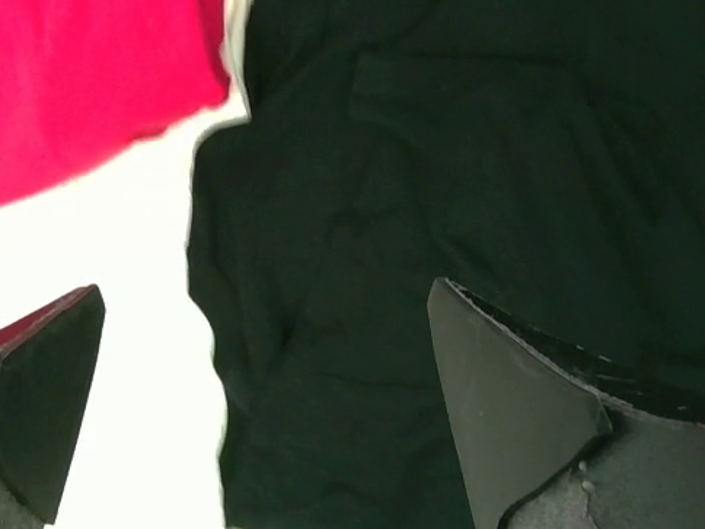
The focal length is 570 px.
Q: Please estimate how far the black cloth at column 487, row 56 lies ahead of the gripper tips along its pointing axis. Use inches. Use a full sentence.
A: For the fingertips to be even with the black cloth at column 487, row 56, the arm must advance 6.3 in.
Q: Quick one: lateral offset from the jaws to the black cloth at column 487, row 56, in inches? Use a full sentence.
A: The sideways correction needed to align the end effector with the black cloth at column 487, row 56 is 4.2 in right.
